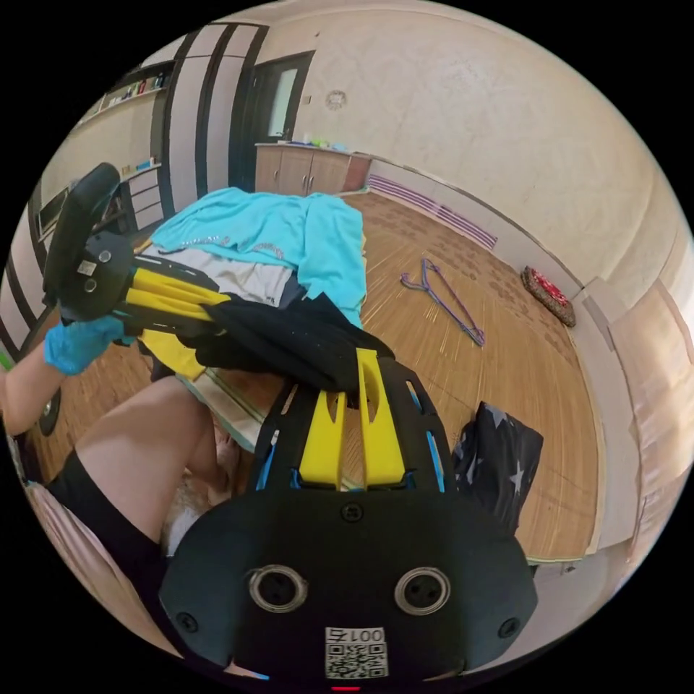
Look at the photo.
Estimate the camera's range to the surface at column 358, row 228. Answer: approx. 0.54 m
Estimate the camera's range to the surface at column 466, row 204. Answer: approx. 1.40 m
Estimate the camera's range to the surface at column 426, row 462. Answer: approx. 0.06 m
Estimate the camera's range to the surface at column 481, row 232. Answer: approx. 1.48 m
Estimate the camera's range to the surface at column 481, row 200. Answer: approx. 1.30 m
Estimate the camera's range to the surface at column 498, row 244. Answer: approx. 1.46 m
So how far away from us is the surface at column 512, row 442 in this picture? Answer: approx. 0.34 m
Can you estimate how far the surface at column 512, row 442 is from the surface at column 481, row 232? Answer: approx. 1.97 m
